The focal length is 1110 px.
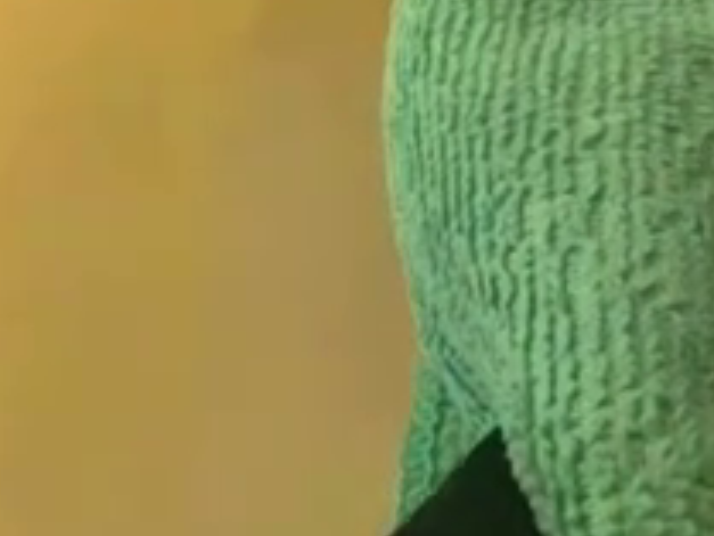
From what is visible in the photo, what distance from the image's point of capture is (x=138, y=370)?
189 mm

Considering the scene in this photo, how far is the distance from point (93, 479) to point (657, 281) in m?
0.131

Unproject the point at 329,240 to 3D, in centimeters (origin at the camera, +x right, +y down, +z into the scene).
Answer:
(-0.4, -0.4, 17.7)

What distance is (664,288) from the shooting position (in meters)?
0.083

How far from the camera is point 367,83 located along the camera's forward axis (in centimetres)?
17.7

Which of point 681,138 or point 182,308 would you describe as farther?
point 182,308

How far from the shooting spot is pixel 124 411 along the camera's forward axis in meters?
0.189

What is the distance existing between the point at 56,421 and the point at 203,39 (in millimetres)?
69

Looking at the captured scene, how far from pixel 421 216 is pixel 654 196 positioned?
0.021m

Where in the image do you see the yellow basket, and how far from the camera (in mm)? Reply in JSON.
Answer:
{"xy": [114, 264], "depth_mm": 193}

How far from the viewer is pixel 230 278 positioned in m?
0.184

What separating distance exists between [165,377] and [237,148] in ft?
0.128

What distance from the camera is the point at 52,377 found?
0.642 ft

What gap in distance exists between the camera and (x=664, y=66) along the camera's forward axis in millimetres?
91

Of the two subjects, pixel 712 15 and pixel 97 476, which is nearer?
pixel 712 15

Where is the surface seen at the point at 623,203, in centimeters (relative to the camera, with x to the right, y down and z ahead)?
(2.1, -0.5, 8.6)

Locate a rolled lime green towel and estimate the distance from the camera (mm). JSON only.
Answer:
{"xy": [606, 97], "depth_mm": 90}

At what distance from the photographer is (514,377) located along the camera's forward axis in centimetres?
8.4
